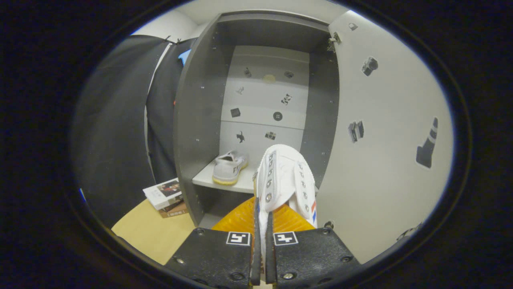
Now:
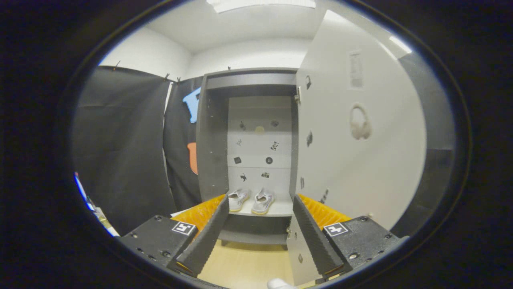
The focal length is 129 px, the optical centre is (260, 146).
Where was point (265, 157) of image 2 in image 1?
[273, 111]
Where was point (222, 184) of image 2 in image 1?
[211, 143]
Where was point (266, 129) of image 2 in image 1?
[277, 79]
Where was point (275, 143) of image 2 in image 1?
[287, 96]
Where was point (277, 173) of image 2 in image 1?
[286, 134]
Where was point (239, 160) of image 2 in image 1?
[237, 113]
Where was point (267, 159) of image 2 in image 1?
[276, 114]
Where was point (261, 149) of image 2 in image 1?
[269, 101]
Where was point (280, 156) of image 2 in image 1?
[292, 112]
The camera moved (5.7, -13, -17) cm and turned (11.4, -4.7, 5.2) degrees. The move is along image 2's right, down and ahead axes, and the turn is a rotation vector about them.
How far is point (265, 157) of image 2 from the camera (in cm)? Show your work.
Match in image 1: (273, 111)
Lens distortion: too large to triangulate
Depth by eye: about 68.8 cm
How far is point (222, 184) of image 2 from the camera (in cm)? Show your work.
Match in image 1: (211, 143)
Lens distortion: too large to triangulate
Depth by eye: about 61.2 cm
